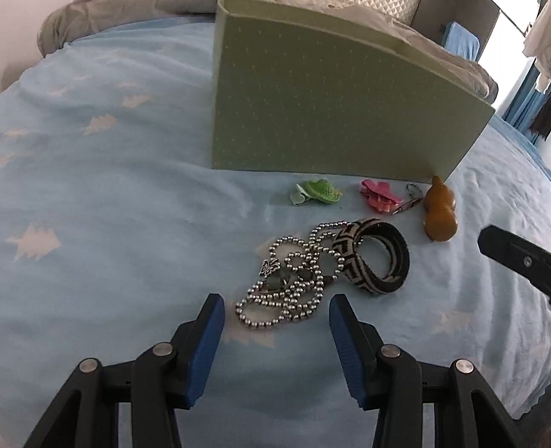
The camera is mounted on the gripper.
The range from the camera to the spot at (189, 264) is 13.0 cm.
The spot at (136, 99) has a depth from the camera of 22.8 cm.
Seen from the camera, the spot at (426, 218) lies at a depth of 17.9 cm.
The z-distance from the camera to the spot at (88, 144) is 17.6 cm.
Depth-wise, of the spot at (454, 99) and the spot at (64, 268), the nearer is the spot at (64, 268).
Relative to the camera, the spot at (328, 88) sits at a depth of 14.0 cm.
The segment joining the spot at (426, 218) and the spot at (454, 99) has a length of 10.0 cm.
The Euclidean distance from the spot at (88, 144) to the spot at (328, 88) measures 19.5 cm.
